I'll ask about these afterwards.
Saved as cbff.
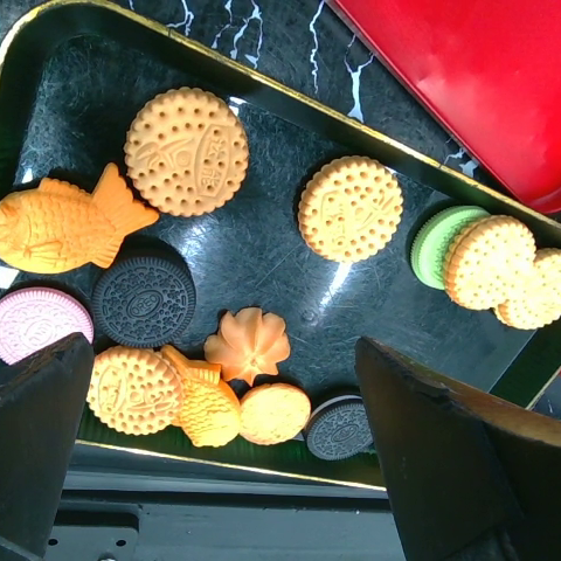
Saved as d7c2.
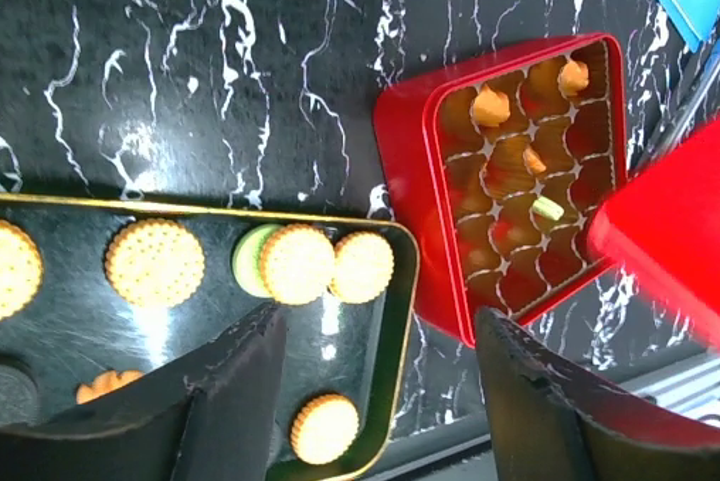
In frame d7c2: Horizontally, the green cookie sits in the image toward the left.
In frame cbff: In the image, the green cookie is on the right.
